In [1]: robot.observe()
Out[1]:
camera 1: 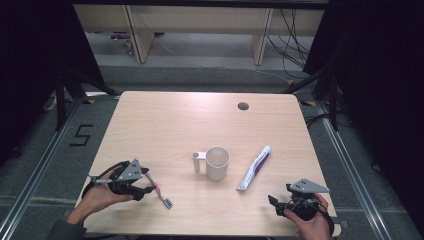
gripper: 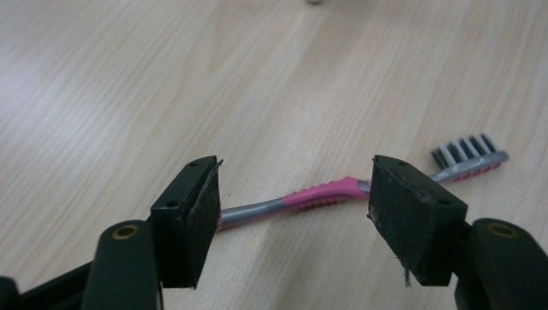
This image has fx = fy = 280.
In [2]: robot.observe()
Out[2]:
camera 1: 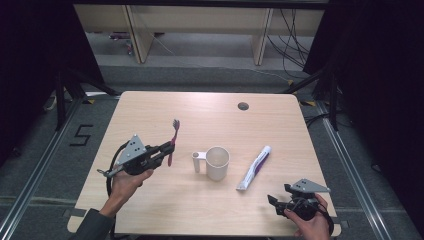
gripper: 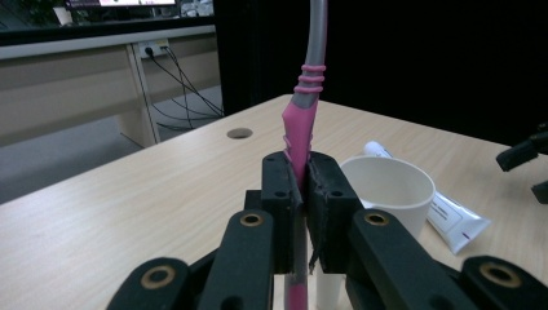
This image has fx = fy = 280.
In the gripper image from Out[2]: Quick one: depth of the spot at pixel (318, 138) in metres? 0.507m.
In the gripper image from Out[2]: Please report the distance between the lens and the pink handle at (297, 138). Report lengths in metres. 0.097m.
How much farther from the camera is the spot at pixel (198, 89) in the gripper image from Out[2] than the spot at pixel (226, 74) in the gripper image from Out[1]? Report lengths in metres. 1.632m.
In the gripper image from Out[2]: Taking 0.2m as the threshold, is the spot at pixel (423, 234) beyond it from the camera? Yes.
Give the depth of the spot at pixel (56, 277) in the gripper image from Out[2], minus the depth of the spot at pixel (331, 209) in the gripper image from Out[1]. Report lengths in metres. 0.121m.
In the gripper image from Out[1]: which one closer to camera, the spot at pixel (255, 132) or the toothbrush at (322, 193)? The toothbrush at (322, 193).
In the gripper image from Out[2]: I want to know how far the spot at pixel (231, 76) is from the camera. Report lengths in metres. 1.474m.
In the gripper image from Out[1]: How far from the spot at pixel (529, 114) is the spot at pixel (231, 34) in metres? 0.184m.
